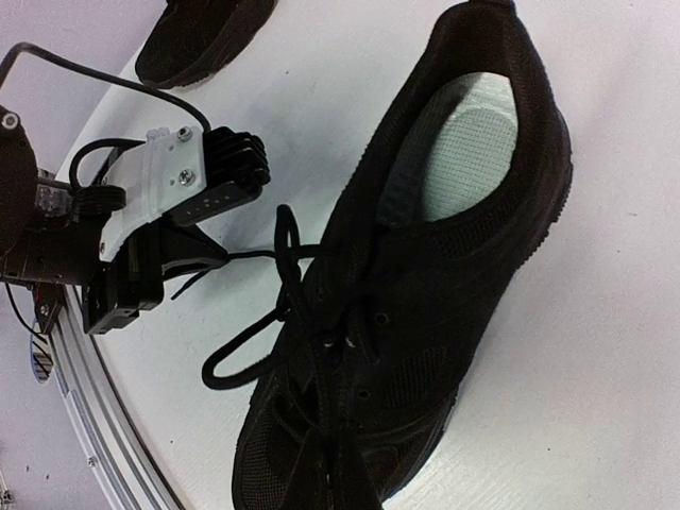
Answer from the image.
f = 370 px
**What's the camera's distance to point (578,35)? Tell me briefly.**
The camera is separated from point (578,35) by 7.4 inches.

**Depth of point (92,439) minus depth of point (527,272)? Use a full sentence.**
The difference in camera distance, point (92,439) minus point (527,272), is 4.2 inches.

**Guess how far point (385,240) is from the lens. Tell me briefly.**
The picture puts point (385,240) at a depth of 4.4 inches.

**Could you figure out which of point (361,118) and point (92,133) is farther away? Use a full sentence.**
When point (361,118) and point (92,133) are compared by camera distance, the farther is point (92,133).

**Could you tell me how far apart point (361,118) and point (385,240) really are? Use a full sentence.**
A string stretched from point (361,118) to point (385,240) would measure 6.4 inches.

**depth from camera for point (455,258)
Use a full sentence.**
In this image, the depth of point (455,258) is roughly 4.3 inches.

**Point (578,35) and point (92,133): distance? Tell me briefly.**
The distance separating point (578,35) and point (92,133) is roughly 23.3 inches.

